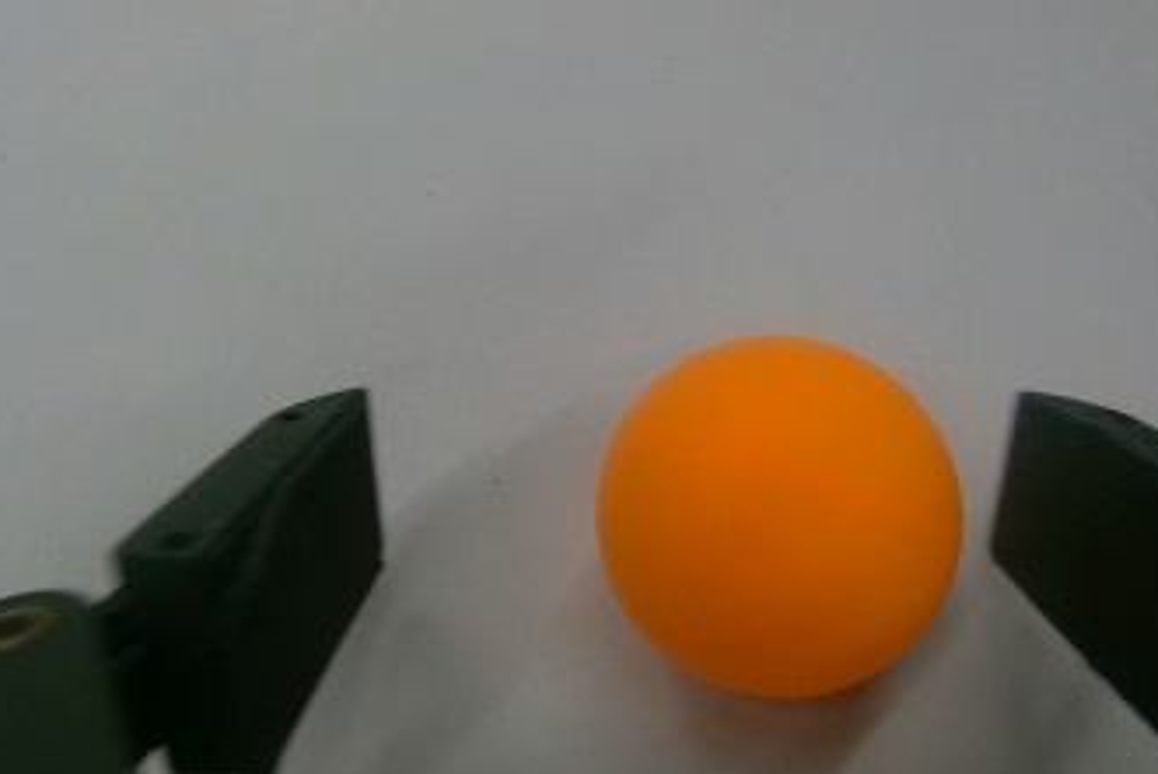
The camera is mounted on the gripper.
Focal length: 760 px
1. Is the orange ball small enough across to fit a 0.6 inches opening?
No.
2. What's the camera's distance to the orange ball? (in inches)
2.9 inches.
